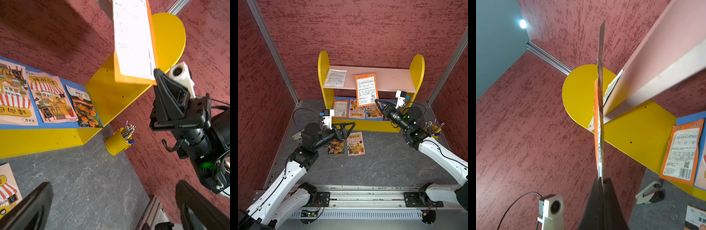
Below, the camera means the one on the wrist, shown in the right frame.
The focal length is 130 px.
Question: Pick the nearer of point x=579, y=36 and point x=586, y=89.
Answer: Point x=586, y=89

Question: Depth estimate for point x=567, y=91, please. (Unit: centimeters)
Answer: About 39.4 centimeters

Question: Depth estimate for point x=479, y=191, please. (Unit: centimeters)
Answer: About 61.0 centimeters

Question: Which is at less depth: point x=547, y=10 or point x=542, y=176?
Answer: Point x=547, y=10

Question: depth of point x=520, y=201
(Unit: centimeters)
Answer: About 62.6 centimeters

